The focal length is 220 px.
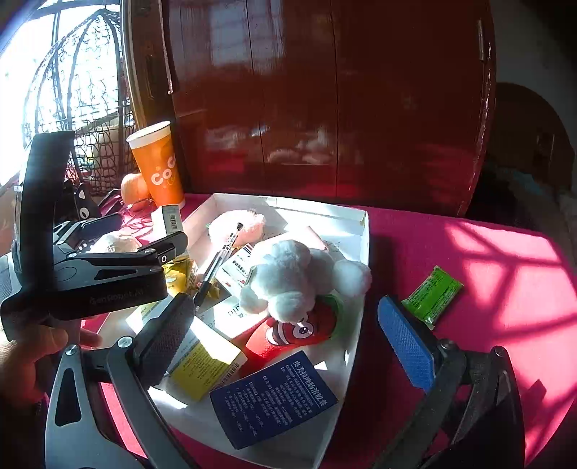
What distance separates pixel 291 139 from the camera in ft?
1.072

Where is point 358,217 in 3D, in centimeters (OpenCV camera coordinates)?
(10.0, -2.5, 29.4)

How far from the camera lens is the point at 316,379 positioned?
0.423ft

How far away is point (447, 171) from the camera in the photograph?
281 millimetres

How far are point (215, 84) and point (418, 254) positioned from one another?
1.320 ft

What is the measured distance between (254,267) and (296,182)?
0.786 ft

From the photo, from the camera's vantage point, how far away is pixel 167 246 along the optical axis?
146 mm

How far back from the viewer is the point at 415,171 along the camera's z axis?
0.990 ft

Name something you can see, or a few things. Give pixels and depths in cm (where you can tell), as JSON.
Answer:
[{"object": "green sachet", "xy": [431, 294], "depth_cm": 21.0}, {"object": "yellow Merck box", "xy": [202, 364], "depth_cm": 14.0}, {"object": "dark blue box", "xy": [274, 397], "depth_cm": 12.1}, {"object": "white cardboard tray", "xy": [362, 231]}, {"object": "white plush", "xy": [296, 277], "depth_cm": 16.1}]

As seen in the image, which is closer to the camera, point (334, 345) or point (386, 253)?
point (334, 345)

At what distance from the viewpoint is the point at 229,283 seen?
0.732 feet

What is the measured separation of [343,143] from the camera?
310 mm

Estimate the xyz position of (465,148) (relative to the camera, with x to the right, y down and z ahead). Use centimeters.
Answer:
(28.5, -13.7, 24.5)

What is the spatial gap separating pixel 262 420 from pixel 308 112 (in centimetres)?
35.8

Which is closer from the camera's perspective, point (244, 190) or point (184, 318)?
point (184, 318)

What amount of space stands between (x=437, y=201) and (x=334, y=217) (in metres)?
0.199

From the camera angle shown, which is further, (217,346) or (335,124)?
(335,124)

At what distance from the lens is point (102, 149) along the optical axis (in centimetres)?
55.3
